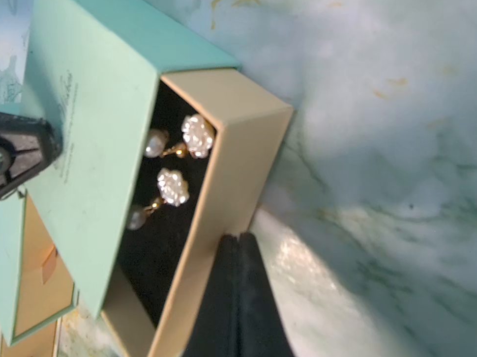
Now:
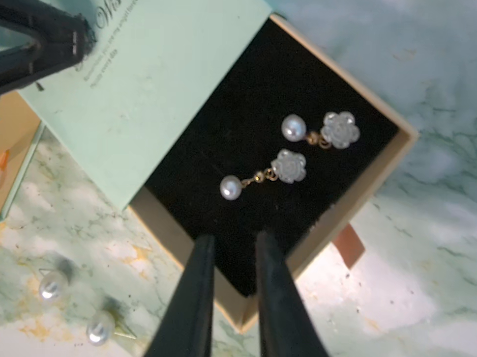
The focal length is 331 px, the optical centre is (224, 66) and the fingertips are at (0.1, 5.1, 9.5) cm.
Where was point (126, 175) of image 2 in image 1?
[94, 276]
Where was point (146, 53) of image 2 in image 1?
[89, 143]
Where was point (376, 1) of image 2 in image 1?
[335, 23]
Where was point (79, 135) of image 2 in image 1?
[63, 233]
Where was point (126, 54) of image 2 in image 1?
[78, 146]
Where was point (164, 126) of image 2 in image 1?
[107, 218]
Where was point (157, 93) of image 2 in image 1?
[100, 183]
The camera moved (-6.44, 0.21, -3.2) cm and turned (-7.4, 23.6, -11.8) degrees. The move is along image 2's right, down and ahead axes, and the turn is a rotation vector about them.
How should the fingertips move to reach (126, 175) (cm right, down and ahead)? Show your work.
Match in image 1: (94, 276)
Lens distortion: small
Without the rotation = (94, 276) rotated by (7.4, -23.6, 11.8) degrees = (-139, 224)
Parallax in x = -139 - 126 = -265 px
Pixels from centre = -139 - 224 = -363 px
Depth = (focal length * move right - pixels from centre * move ahead) / parallax = (331 * (-6.44) - (-363) * (-3.2)) / (-265) = (-2131.64 - 1161.6) / (-265) = -3293.24 / (-265) = 12.4 cm
Right of the camera ≈ -3.7 cm
Down from the camera ≈ 3.8 cm
From the fingertips = (right, down, depth) - fingertips = (-3.7, 3.8, 12.4) - (0.1, 5.1, 9.5) = (-3.8, -1.3, 2.9) cm
Would the fingertips close on that exact spot? no
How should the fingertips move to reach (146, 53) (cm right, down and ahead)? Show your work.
Match in image 1: (89, 143)
Lens distortion: small
Without the rotation = (89, 143) rotated by (7.4, -23.6, 11.8) degrees = (-124, 62)
Parallax in x = -124 - 146 = -270 px
Pixels from centre = -124 - 224 = -348 px
Depth = (focal length * move right - pixels from centre * move ahead) / parallax = (331 * (-6.44) - (-348) * (-3.2)) / (-270) = (-2131.64 - 1113.6) / (-270) = -3245.24 / (-270) = 12.0 cm
Right of the camera = (x - centre x) * depth / focal length = (146 - 224) * 12.0 / 331 = -2.8 cm
Down from the camera = (y - centre y) * depth / focal length = (53 - 66) * 12.0 / 331 = -0.5 cm
From the fingertips = (right, down, depth) - fingertips = (-2.8, -0.5, 12.0) - (0.1, 5.1, 9.5) = (-2.9, -5.6, 2.5) cm
Would the fingertips close on that exact spot? no
